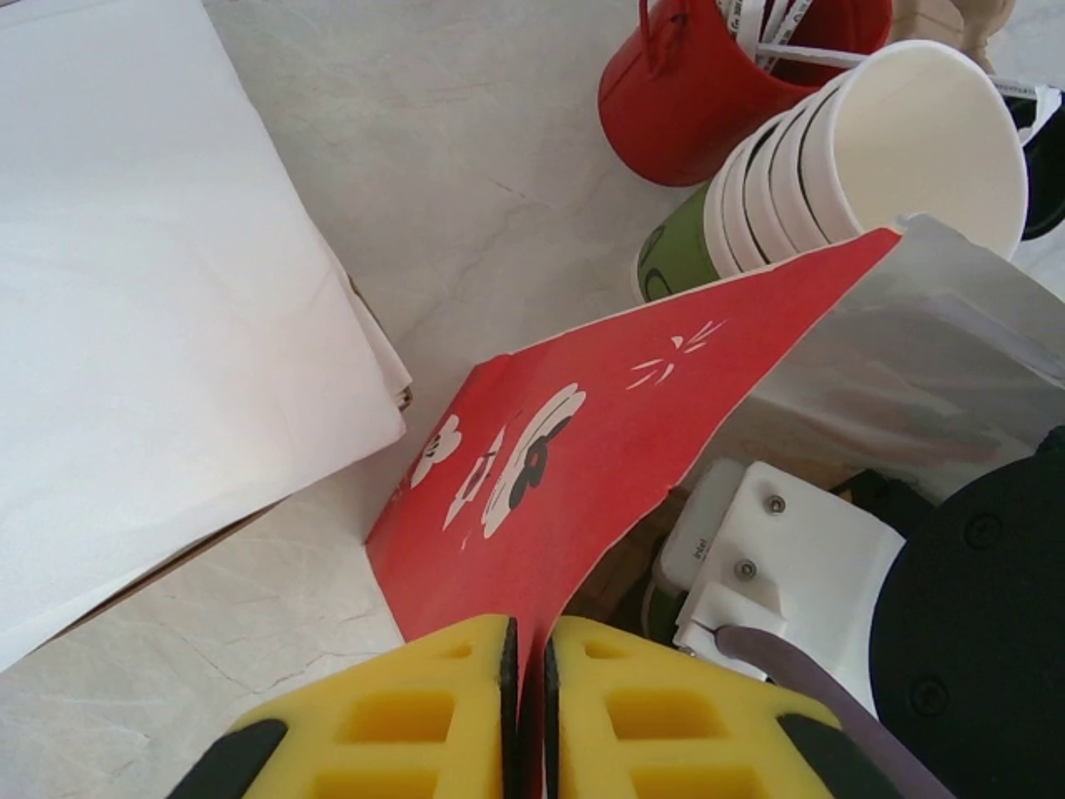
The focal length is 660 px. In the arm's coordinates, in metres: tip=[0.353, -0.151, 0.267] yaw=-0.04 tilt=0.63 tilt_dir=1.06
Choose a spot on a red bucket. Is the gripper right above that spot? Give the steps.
Red bucket: at (683, 95)
Spot straight below the gripper: (448, 583)
Offset right in the image: about 0.134 m
Offset up in the image: about 0.200 m
Image right, in the arm's axes = (cos(yaw), sin(yaw)) = (cos(-0.04), sin(-0.04)) = (0.999, -0.040)
Image up, in the arm's axes = (-sin(yaw), cos(yaw)) = (0.040, 0.999)
Move = offset right * image right + offset up * image up = 0.134 * (0.999, -0.040) + 0.200 * (0.040, 0.999) = (0.142, 0.194) m
New position = tip + move = (0.353, -0.151) + (0.142, 0.194) = (0.495, 0.043) m
Length of the move = sqrt(0.142^2 + 0.194^2) = 0.240 m
Lined up (within 0.02 m)? 0.240 >= 0.02, so no
